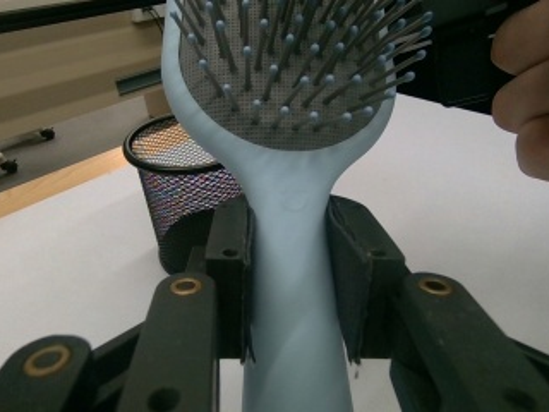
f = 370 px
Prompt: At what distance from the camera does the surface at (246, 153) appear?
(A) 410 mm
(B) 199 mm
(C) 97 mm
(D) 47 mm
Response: C

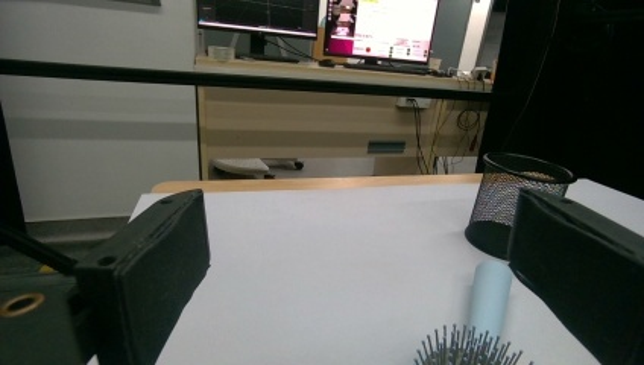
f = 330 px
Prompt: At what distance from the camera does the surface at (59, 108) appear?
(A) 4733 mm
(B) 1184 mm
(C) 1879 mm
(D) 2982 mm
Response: B

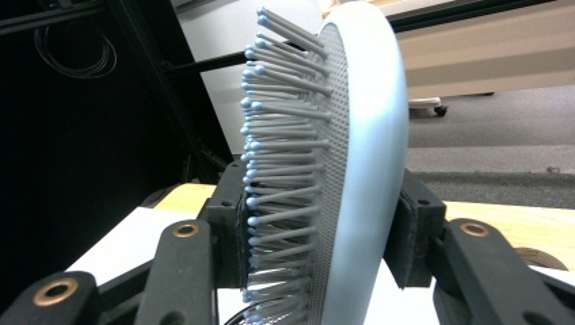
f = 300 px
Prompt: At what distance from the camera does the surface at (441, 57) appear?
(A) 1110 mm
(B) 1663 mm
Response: A

